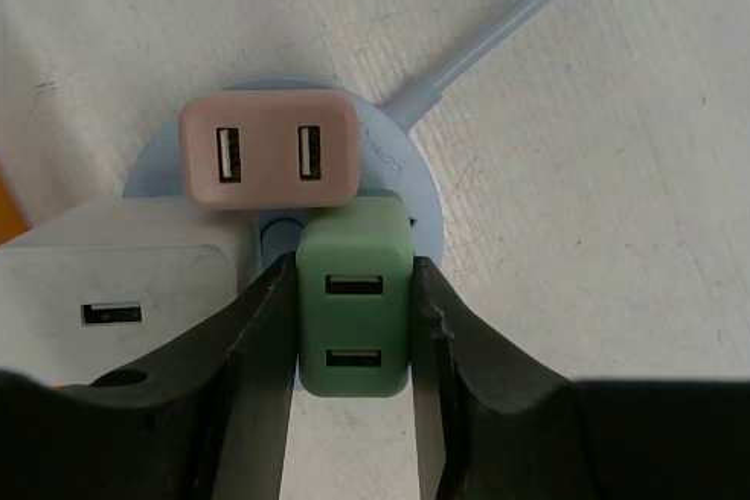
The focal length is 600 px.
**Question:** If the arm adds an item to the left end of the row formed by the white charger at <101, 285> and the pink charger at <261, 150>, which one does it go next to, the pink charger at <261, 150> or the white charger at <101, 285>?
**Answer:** The white charger.

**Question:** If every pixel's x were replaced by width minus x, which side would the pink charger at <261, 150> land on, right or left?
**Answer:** Right.

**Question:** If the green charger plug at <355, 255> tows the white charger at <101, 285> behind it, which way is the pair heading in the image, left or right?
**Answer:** Right.

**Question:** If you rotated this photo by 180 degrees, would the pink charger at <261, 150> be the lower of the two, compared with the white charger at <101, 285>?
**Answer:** Yes.

